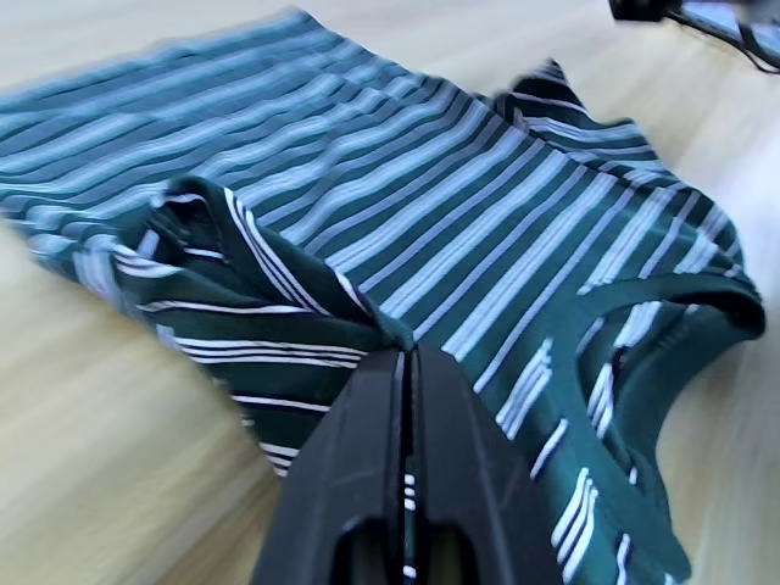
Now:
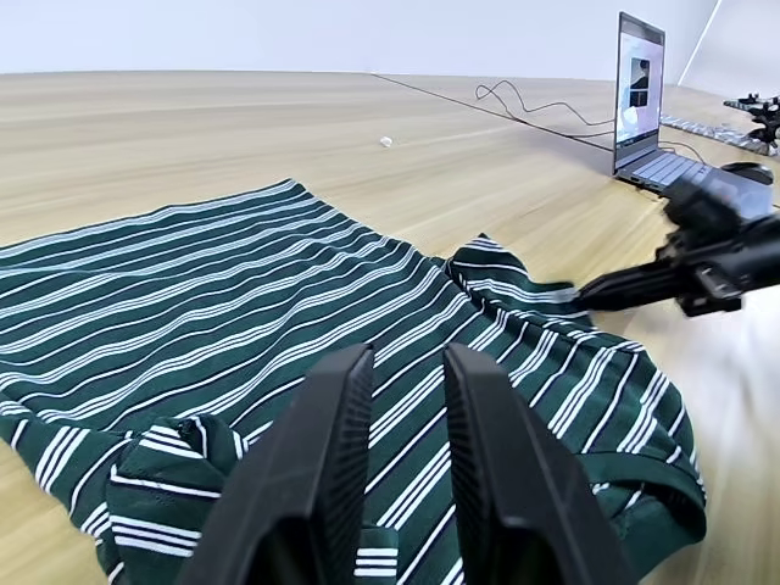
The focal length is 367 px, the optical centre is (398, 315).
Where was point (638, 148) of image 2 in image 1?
out of view
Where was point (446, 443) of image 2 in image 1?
[508, 267]
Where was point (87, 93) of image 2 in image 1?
out of view
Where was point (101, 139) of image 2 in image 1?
out of view
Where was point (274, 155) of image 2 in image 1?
out of view
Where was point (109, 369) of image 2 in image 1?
hidden
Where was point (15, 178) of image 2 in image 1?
out of view
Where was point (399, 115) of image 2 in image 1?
out of view
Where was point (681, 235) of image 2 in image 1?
moved
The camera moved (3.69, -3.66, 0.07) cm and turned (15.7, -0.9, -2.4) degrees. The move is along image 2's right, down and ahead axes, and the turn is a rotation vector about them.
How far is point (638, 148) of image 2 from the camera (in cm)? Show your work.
Same point in image 1: out of view, so can't triangulate
Estimated depth ~ 59.6 cm
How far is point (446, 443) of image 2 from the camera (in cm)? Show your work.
Same point in image 1: (508, 267)
Lens distortion: small
Corrected for the turn = (508, 267) rotated by (-15.7, 0.9, 2.4) degrees = (515, 373)
Parallax in y = 373 - 443 = -70 px
Pixels from centre = 373 - 315 = 58 px
Depth = (focal length * move down - pixels from centre * move ahead) / parallax = (367 * (-3.66) - 58 * 0.07) / (-70) = (-1343.22 - 4.06) / (-70) = -1347.28 / (-70) = 19.2 cm
